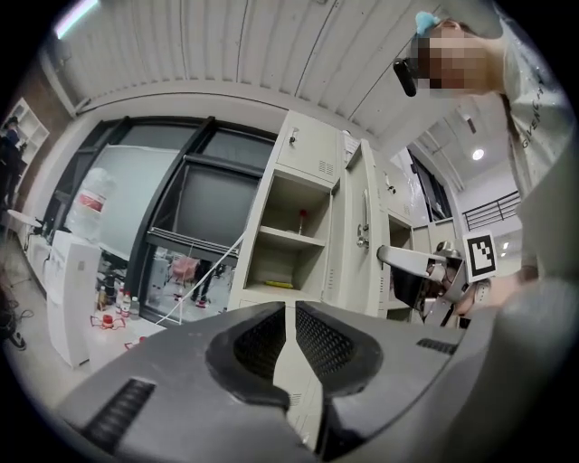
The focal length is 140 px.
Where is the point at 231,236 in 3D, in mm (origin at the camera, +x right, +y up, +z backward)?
(-546, -46, -1205)

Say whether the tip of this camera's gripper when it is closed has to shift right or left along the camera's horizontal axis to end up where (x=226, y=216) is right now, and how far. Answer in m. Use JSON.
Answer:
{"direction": "left", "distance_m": 0.613}

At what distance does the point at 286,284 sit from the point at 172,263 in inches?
49.37

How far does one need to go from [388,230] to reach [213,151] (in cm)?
191.0

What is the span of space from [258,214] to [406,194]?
958 mm

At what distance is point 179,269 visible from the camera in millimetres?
1132

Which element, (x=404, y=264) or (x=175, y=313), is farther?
(x=175, y=313)

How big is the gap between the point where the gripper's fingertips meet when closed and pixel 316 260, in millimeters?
442

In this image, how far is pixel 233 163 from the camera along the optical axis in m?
1.207

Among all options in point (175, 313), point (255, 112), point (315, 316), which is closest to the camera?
point (315, 316)

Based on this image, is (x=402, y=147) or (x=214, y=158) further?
(x=402, y=147)

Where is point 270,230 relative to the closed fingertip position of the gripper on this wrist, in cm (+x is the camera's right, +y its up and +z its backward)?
(-7.3, 5.8, -35.2)

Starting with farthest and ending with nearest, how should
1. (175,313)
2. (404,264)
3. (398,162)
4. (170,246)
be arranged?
1. (398,162)
2. (175,313)
3. (170,246)
4. (404,264)

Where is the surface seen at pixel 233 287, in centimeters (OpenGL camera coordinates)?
(-15.5, -15.4, -34.5)

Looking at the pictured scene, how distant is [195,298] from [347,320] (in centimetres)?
175.2

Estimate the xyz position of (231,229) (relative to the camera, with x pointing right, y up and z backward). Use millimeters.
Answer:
(-551, 21, -1218)

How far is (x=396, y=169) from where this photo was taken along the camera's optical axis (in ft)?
2.586

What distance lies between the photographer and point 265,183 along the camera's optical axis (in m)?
0.459

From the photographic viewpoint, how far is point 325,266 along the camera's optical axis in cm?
45.7

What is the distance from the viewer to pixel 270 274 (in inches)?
30.63

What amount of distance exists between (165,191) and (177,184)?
0.159m

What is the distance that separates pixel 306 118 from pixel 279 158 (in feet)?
1.304

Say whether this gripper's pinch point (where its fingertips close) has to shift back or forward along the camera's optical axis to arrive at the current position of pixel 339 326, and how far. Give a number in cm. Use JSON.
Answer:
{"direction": "back", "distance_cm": 4.5}

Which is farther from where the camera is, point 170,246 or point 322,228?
point 170,246

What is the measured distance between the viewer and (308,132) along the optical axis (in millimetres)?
603

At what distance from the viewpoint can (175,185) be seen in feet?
3.443

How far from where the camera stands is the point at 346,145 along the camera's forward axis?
66.2cm
